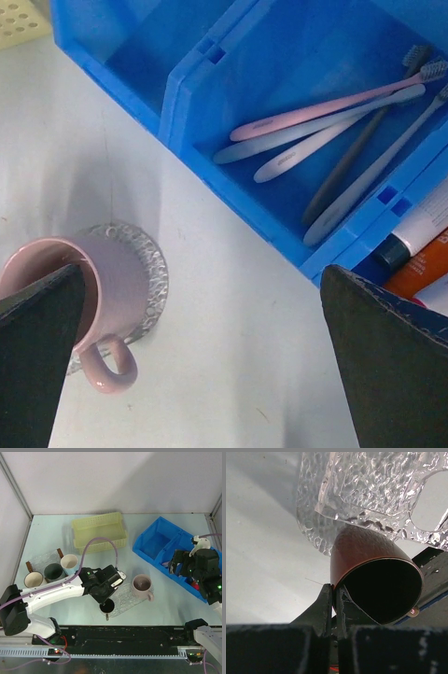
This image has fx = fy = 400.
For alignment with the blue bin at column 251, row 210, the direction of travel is right.
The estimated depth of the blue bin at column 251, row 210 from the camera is 12 inches.
